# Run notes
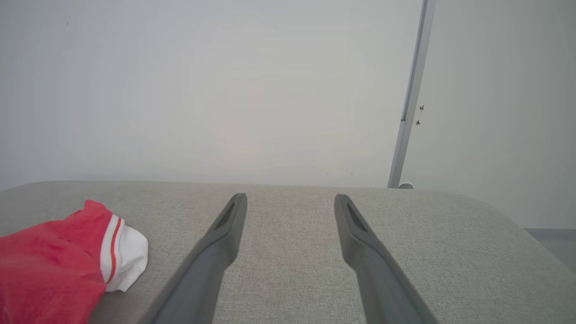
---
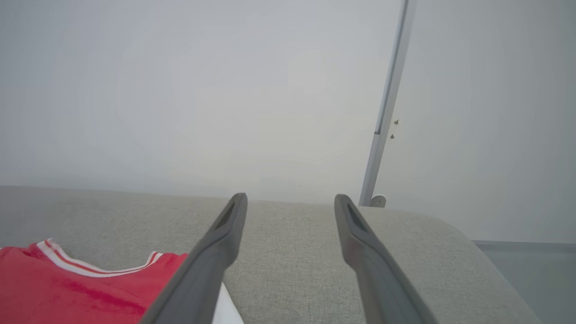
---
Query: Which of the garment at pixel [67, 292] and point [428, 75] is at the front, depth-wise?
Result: garment at pixel [67, 292]
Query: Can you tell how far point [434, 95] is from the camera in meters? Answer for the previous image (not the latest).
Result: 0.55
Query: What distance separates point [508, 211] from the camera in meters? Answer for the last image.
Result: 0.68
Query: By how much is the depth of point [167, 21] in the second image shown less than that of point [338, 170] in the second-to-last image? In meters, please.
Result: 0.16
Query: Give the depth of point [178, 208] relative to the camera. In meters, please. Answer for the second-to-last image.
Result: 0.36
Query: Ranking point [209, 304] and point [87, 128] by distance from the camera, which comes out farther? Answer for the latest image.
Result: point [87, 128]
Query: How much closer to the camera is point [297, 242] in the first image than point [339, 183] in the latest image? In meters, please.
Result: 0.29
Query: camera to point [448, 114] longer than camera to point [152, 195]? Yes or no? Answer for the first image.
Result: yes
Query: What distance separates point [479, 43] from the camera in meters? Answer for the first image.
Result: 0.51
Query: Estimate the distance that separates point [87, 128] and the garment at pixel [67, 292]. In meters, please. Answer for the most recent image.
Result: 0.42
